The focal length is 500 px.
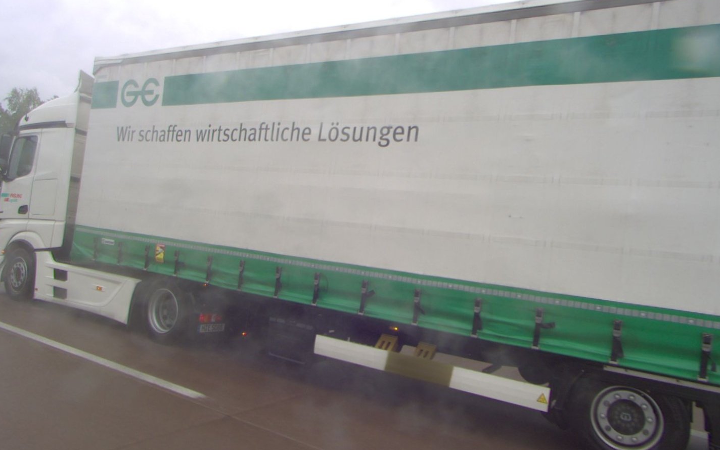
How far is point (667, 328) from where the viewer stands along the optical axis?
3.96 metres

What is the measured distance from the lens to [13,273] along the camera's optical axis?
8.46 meters

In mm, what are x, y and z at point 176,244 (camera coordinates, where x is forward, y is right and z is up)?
(6646, -2478, -261)

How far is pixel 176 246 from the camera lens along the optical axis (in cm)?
665

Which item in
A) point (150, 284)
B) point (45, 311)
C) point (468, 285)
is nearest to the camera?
point (468, 285)

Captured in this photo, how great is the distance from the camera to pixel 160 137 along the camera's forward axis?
700 cm

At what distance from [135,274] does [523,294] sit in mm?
5200

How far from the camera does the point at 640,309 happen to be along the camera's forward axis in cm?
413

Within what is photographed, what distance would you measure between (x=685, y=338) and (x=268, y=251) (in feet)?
13.6

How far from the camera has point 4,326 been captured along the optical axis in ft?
20.9

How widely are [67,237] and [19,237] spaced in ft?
3.22

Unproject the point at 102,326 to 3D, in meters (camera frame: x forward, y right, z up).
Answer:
(7.14, -3.77, -1.44)

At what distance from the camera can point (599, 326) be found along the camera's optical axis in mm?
4293

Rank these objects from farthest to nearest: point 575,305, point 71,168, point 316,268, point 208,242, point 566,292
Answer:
point 71,168
point 208,242
point 316,268
point 566,292
point 575,305

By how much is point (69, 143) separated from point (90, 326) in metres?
2.92

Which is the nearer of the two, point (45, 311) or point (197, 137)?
point (197, 137)

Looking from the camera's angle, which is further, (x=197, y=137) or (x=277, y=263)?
(x=197, y=137)

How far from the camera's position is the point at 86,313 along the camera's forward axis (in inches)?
291

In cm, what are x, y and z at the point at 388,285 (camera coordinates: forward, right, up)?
(528, 30, -62)

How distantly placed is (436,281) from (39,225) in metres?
7.05

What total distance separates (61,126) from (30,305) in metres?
2.91

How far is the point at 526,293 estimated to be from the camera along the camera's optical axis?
467 cm

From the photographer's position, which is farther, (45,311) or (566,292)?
(45,311)
